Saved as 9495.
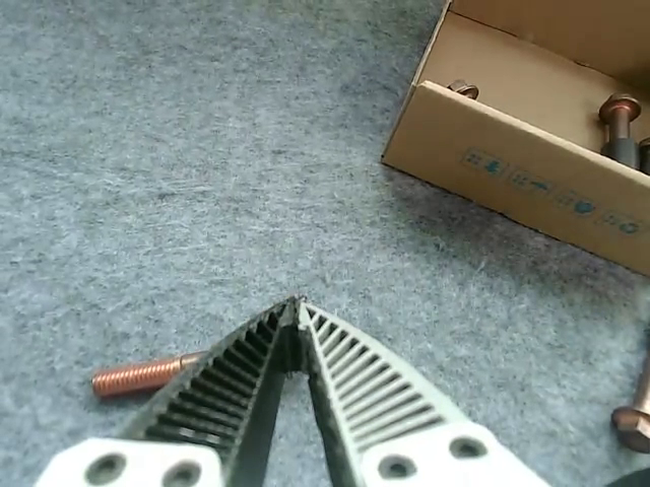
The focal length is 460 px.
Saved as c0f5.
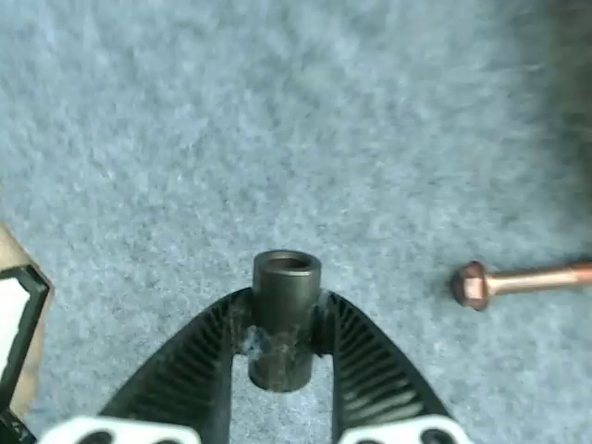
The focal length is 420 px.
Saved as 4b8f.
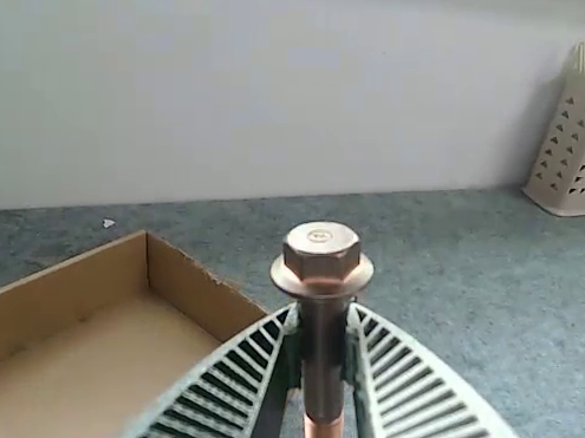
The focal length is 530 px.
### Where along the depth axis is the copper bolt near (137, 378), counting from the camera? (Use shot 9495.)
It's 0.161 meters away.

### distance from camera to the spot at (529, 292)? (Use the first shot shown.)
The depth is 0.213 meters.

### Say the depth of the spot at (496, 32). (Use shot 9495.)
It's about 0.299 meters away.

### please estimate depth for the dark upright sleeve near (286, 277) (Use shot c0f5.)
Its depth is about 0.108 meters.

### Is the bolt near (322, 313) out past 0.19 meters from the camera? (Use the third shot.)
no

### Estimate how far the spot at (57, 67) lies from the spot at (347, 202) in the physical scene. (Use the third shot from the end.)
I'd say 0.163 meters.

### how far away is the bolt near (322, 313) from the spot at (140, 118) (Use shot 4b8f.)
Best guess: 0.389 meters.

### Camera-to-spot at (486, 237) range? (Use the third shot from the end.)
Estimated at 0.224 meters.

